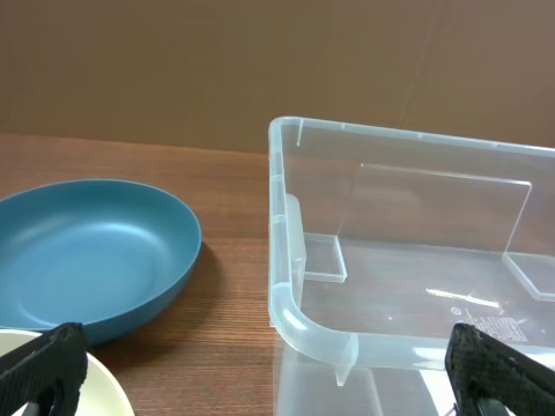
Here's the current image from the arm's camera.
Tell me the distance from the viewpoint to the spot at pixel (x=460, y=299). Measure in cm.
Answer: ~37.2 cm
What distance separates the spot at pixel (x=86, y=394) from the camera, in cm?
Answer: ~21.4 cm
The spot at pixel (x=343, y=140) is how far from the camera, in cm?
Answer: ~37.2 cm
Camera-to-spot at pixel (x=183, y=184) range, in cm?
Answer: ~49.8 cm
